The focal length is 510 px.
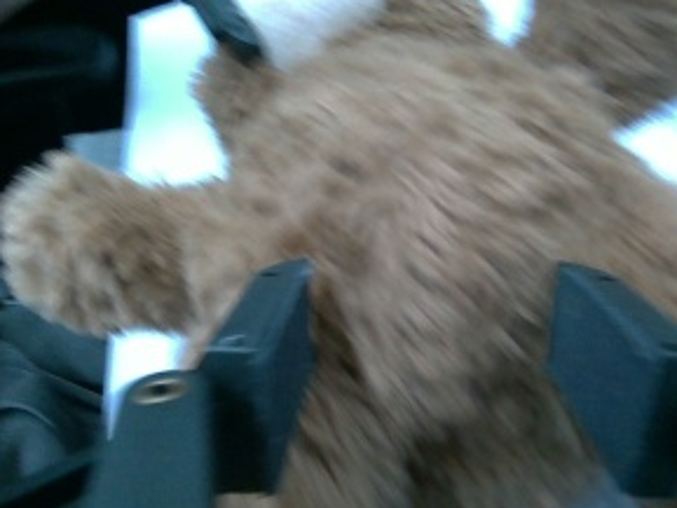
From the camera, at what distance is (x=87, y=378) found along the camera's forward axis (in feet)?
1.12

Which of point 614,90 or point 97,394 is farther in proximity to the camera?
point 97,394

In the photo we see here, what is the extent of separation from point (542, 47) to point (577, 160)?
59 mm

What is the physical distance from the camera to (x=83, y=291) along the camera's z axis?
160 mm

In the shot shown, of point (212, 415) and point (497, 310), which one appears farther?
point (497, 310)

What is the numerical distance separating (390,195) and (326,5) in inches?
4.35

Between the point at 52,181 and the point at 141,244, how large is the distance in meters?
0.04

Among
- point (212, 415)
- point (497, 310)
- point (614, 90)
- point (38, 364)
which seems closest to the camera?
point (212, 415)

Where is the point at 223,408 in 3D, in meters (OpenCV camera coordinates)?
(-0.016, 0.021, 0.071)

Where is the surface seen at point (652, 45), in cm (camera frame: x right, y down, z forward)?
(8.3, -5.5, 12.8)

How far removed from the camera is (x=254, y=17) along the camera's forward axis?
0.19 metres

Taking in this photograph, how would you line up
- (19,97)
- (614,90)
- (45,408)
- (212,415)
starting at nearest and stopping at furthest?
(212,415) < (614,90) < (45,408) < (19,97)

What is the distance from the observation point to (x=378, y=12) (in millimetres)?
183

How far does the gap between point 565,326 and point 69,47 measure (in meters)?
0.43

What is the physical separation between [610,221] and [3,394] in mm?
315

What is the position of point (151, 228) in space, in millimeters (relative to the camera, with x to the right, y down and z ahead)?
(-58, -8, 164)

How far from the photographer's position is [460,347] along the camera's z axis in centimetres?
9.3

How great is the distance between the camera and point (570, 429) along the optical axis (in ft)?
0.36

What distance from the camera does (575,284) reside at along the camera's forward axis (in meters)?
0.09

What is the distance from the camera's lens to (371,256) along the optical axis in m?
0.10

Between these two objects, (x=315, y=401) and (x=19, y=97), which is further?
(x=19, y=97)

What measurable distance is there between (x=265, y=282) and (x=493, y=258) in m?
0.04

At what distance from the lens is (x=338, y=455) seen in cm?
9.6
